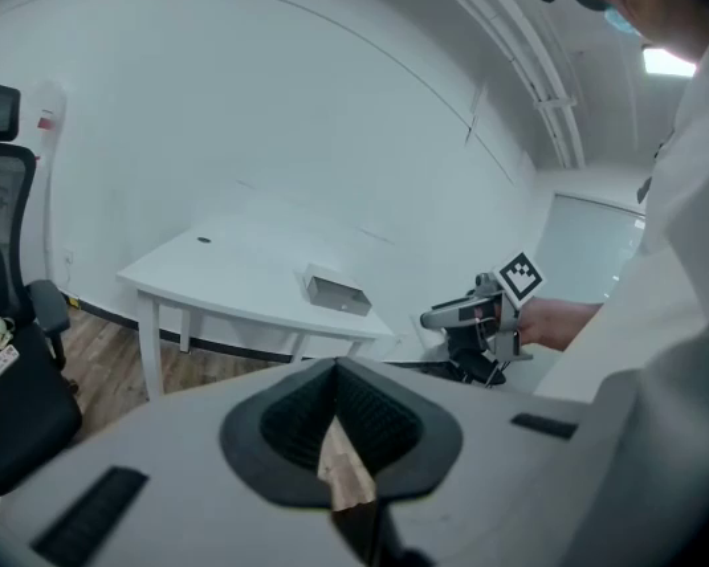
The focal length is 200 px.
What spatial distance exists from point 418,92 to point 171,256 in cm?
151.6

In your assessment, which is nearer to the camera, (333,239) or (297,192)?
(297,192)

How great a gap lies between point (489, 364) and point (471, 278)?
82.9 cm

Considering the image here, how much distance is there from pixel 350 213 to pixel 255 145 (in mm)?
607

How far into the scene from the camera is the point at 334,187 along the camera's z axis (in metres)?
0.965

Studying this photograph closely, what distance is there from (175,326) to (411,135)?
1.794 meters

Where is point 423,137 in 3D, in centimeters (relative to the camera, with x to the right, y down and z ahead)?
(44.4, -87.9, 101.6)

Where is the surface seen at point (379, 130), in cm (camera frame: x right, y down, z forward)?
(15.8, -83.1, 91.4)

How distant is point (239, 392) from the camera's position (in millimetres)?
68

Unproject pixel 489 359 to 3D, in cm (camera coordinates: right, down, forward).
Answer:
(134.2, 77.0, 178.2)

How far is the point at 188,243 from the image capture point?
636mm

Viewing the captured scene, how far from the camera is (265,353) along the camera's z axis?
1208 millimetres

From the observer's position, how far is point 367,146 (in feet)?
3.052

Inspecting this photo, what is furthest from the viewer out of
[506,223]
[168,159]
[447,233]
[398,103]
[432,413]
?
[506,223]

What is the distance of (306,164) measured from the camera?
86.6 centimetres

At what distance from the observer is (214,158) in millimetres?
682

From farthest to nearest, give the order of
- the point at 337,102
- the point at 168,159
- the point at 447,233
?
the point at 447,233 → the point at 337,102 → the point at 168,159

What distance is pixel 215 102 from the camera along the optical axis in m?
0.565

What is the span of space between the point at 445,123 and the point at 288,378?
1.569 m

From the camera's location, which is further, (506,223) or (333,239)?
(506,223)

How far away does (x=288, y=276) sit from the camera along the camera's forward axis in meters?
0.806

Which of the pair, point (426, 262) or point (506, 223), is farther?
point (506, 223)

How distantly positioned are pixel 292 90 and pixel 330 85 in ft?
0.661
